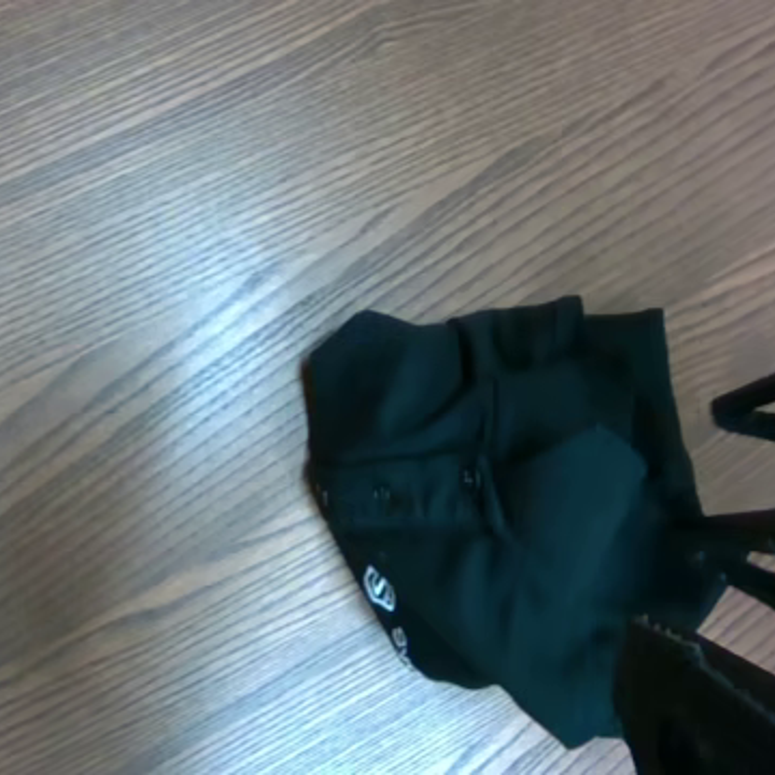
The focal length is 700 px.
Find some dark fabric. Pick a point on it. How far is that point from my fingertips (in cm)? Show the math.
Where the fingertips would meet: pixel (282, 637), depth ≈ 9.5 cm
Dark fabric: pixel (498, 472), depth ≈ 31.0 cm
Ahead = object depth − fingertip depth = 31.0 − 9.5 = 21.5 cm
Right of the fingertips ≈ 9.4 cm
Down from the fingertips ≈ 0.3 cm
Distance = √(ahead² + right² + down²) = √(21.5² + 9.4² + 0.3²) = 23.5 cm
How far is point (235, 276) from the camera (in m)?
0.36
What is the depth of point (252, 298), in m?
0.37
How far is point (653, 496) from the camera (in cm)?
33.3
